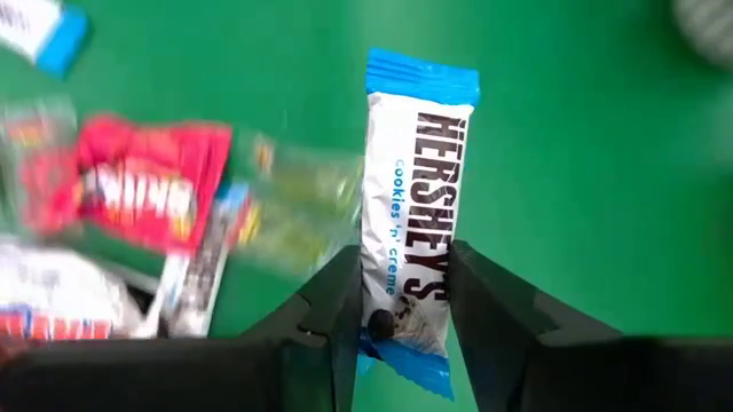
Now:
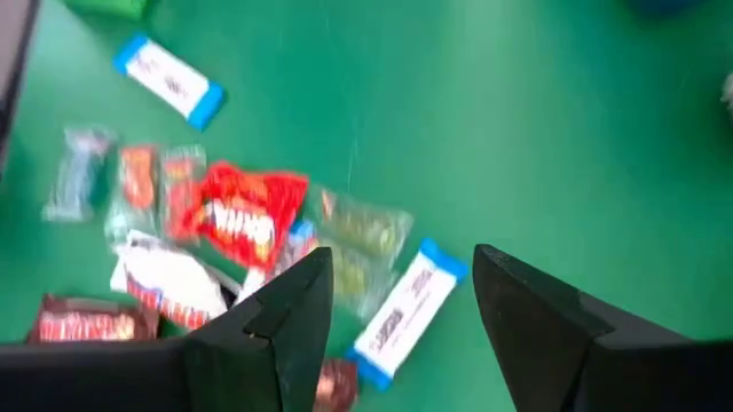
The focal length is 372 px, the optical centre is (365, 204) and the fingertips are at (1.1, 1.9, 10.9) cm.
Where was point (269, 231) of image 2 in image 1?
[188, 200]
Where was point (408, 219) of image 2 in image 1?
[364, 163]
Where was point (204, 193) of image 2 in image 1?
[80, 162]
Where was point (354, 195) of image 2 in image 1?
[295, 140]
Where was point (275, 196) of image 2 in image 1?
[190, 153]
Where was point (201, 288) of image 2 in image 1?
[90, 296]
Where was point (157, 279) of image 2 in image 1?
[20, 295]
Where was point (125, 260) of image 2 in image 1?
out of view
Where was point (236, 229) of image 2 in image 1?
[137, 204]
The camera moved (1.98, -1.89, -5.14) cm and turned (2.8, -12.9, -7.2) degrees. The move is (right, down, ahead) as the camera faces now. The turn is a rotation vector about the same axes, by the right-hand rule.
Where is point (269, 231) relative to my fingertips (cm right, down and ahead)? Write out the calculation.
In image 1: (188, 200)
Lens distortion: small
Without the rotation = (188, 200) rotated by (-2.8, 12.9, 7.2) degrees = (283, 202)
Shift in y = 202 − 231 = -29 px
Pixels from centre = 202 − 204 = -2 px
Depth = (focal length × move down − pixels from centre × move ahead) / shift = (372 × (-1.89) − (-2) × (-5.14)) / (-29) = (-703.08 − 10.28) / (-29) = -713.36 / (-29) = 24.6 cm
Right of the camera = (x − centre x) × depth / focal length = (269 − 365) × 24.6 / 372 = -6.3 cm
Down from the camera = (y − centre y) × depth / focal length = (231 − 204) × 24.6 / 372 = 1.8 cm
Offset = (right, down, depth) − fingertips = (-6.3, 1.8, 24.6) − (1.1, 1.9, 10.9) = (-7.4, -0.1, 13.7) cm
Would the fingertips close on that exact spot? no
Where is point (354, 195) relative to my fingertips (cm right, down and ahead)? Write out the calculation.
In image 1: (295, 140)
Lens distortion: small
Without the rotation = (295, 140) rotated by (-2.8, 12.9, 7.2) degrees = (387, 157)
Shift in y = 157 − 195 = -38 px
Pixels from centre = 157 − 204 = -47 px
Depth = (focal length × move down − pixels from centre × move ahead) / shift = (372 × (-1.89) − (-47) × (-5.14)) / (-38) = (-703.08 − 241.58) / (-38) = -944.66 / (-38) = 24.9 cm
Right of the camera = (x − centre x) × depth / focal length = (354 − 365) × 24.9 / 372 = -0.7 cm
Down from the camera = (y − centre y) × depth / focal length = (195 − 204) × 24.9 / 372 = -0.6 cm
Offset = (right, down, depth) − fingertips = (-0.7, -0.6, 24.9) − (1.1, 1.9, 10.9) = (-1.8, -2.5, 14.0) cm
Would the fingertips close on that exact spot? no
